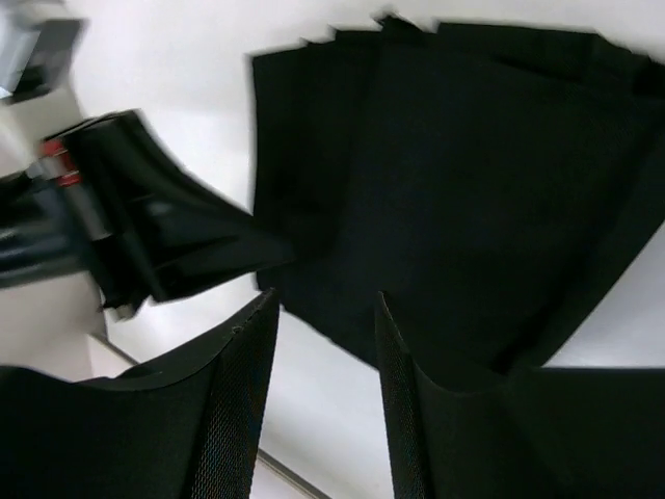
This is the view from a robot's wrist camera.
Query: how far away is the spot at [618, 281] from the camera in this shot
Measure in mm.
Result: 227
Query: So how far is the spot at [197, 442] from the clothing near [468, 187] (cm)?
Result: 21
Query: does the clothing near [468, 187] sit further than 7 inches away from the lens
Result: Yes.
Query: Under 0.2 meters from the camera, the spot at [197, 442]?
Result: Yes.
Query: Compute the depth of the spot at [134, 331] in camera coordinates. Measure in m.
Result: 0.63
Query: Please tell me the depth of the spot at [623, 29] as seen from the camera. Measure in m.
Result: 0.20
